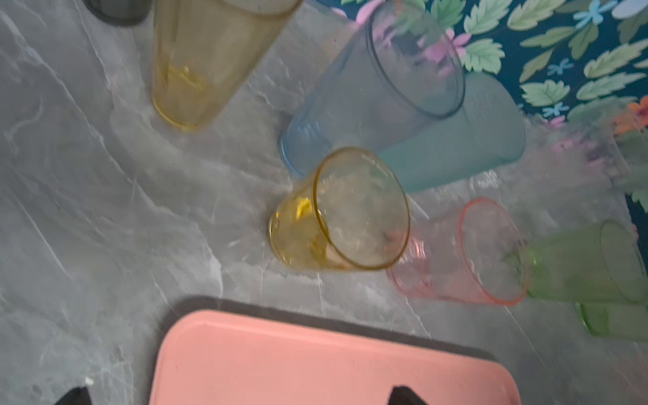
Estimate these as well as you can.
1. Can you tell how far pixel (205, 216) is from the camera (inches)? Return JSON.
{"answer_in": 10.6}
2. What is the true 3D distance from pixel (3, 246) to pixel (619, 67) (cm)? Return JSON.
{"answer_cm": 77.8}
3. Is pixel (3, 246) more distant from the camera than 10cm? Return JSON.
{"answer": true}
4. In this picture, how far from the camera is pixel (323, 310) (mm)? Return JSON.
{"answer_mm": 311}
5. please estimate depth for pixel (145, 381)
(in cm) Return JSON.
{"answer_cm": 20.9}
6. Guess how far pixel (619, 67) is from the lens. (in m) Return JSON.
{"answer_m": 0.605}
